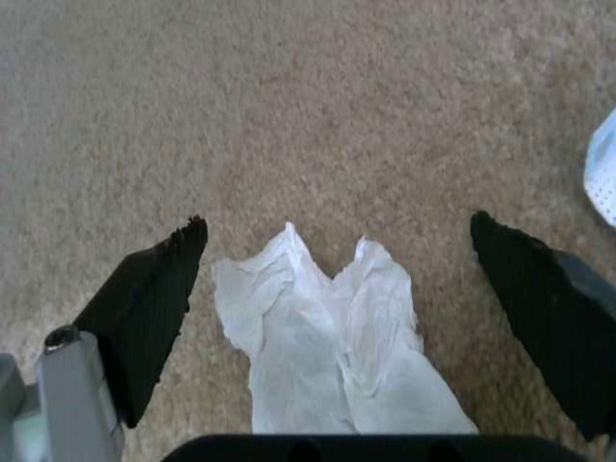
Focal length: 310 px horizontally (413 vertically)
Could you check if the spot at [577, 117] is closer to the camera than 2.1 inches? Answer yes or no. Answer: No
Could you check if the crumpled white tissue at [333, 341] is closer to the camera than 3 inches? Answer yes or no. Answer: No
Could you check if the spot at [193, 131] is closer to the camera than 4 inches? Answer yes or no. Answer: No
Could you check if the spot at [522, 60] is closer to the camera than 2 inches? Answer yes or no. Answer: No
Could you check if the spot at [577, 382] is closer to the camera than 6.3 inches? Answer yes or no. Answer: Yes
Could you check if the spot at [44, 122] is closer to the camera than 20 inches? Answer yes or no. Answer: Yes
